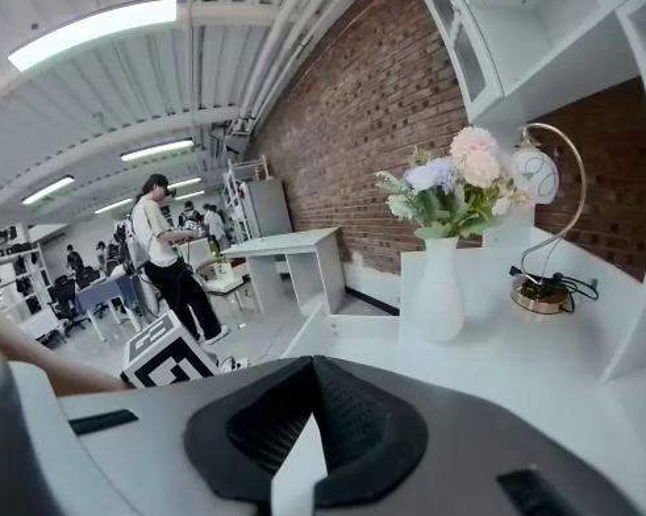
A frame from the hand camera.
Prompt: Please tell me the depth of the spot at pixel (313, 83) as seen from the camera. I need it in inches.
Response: Somewhere near 62.3 inches.

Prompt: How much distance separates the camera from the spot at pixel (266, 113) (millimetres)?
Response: It's 2516 millimetres away.

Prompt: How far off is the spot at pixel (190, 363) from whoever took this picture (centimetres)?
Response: That's 13.8 centimetres.

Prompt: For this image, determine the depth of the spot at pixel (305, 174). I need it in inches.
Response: Depth: 88.7 inches.

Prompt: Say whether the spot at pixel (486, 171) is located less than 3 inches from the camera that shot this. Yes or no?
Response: no

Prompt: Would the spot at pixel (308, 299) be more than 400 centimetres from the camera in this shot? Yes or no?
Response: no

